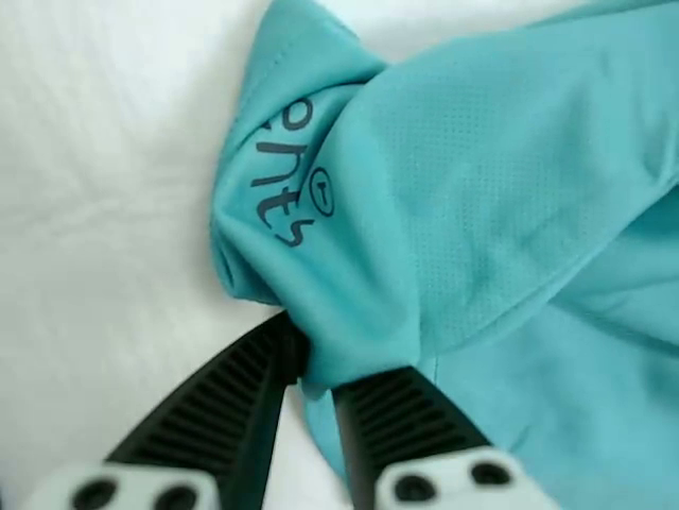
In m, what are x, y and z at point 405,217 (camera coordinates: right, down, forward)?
(0.017, -0.010, 0.126)

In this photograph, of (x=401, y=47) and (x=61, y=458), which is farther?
(x=61, y=458)

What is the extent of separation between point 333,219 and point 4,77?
0.105m

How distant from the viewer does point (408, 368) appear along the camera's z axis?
0.358 feet

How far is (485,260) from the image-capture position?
0.424 ft

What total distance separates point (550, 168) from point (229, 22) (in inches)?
3.70

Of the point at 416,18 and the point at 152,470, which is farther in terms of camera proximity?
the point at 416,18

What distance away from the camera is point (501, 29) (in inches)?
5.01

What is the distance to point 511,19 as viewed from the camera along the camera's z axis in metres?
0.127

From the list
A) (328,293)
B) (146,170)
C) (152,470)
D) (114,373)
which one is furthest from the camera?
(114,373)

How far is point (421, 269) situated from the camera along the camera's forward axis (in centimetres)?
12.9

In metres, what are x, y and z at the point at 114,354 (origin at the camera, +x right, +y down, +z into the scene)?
(-0.079, 0.034, 0.168)

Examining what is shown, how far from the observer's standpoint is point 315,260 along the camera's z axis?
12.4 cm

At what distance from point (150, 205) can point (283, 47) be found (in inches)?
2.52

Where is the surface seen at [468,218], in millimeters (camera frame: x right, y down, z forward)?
(34, -10, 128)

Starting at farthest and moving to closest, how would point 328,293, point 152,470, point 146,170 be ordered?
point 146,170 → point 328,293 → point 152,470

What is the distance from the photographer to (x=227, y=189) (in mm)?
128

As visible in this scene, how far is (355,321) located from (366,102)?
0.180 ft

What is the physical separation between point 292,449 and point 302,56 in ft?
0.445

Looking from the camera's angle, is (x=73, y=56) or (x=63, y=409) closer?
(x=73, y=56)

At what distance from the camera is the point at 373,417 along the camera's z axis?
0.314ft

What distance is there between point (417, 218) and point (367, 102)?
3.2 centimetres

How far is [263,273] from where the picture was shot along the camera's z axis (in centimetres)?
12.2
